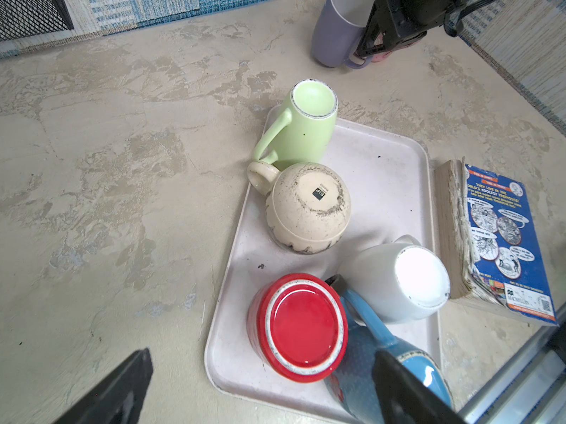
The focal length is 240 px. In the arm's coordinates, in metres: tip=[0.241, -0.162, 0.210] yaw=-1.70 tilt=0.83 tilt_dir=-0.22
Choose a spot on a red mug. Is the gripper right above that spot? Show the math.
Red mug: at (298, 330)
Going straight down, the gripper lands at: (244, 314)
Offset right in the picture ≈ 0.043 m
Offset up in the picture ≈ -0.008 m
Picture right, in the arm's axes = (cos(yaw), sin(yaw)) = (cos(-1.70), sin(-1.70)) = (-0.129, -0.992)
Picture up, in the arm's axes = (-sin(yaw), cos(yaw)) = (0.992, -0.129)
Move = offset right * picture right + offset up * picture up = 0.043 * (-0.129, -0.992) + (-0.008) * (0.992, -0.129) = (-0.013, -0.042) m
Goal = tip + move = (0.241, -0.162) + (-0.013, -0.042) = (0.228, -0.204) m
Distance to move = sqrt((-0.013)^2 + (-0.042)^2) = 0.044 m
Lined up (within 0.02 m)? 0.044 >= 0.02, so no
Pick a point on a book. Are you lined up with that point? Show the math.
Book: at (491, 257)
Going straight down, the gripper lands at: (244, 314)
Offset right in the picture ≈ 0.325 m
Offset up in the picture ≈ 0.061 m
Picture right, in the arm's axes = (cos(yaw), sin(yaw)) = (cos(-1.70), sin(-1.70)) = (-0.129, -0.992)
Picture up, in the arm's axes = (-sin(yaw), cos(yaw)) = (0.992, -0.129)
Move = offset right * picture right + offset up * picture up = 0.325 * (-0.129, -0.992) + 0.061 * (0.992, -0.129) = (0.019, -0.330) m
Goal = tip + move = (0.241, -0.162) + (0.019, -0.330) = (0.260, -0.492) m
Distance to move = sqrt(0.019^2 + (-0.330)^2) = 0.331 m
Lined up (within 0.02 m)? 0.331 >= 0.02, so no
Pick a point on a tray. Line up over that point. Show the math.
Tray: at (380, 162)
Going straight down, the gripper lands at: (244, 314)
Offset right in the picture ≈ 0.218 m
Offset up in the picture ≈ 0.208 m
Picture right, in the arm's axes = (cos(yaw), sin(yaw)) = (cos(-1.70), sin(-1.70)) = (-0.129, -0.992)
Picture up, in the arm's axes = (-sin(yaw), cos(yaw)) = (0.992, -0.129)
Move = offset right * picture right + offset up * picture up = 0.218 * (-0.129, -0.992) + 0.208 * (0.992, -0.129) = (0.178, -0.243) m
Goal = tip + move = (0.241, -0.162) + (0.178, -0.243) = (0.419, -0.405) m
Distance to move = sqrt(0.178^2 + (-0.243)^2) = 0.301 m
Already lined up (within 0.02 m)? 0.301 >= 0.02, so no
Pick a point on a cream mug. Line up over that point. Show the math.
Cream mug: at (305, 192)
Going straight down, the gripper lands at: (244, 314)
Offset right in the picture ≈ 0.059 m
Offset up in the picture ≈ 0.114 m
Picture right, in the arm's axes = (cos(yaw), sin(yaw)) = (cos(-1.70), sin(-1.70)) = (-0.129, -0.992)
Picture up, in the arm's axes = (-sin(yaw), cos(yaw)) = (0.992, -0.129)
Move = offset right * picture right + offset up * picture up = 0.059 * (-0.129, -0.992) + 0.114 * (0.992, -0.129) = (0.105, -0.073) m
Goal = tip + move = (0.241, -0.162) + (0.105, -0.073) = (0.346, -0.235) m
Distance to move = sqrt(0.105^2 + (-0.073)^2) = 0.128 m
Already lined up (within 0.02 m)? 0.128 >= 0.02, so no
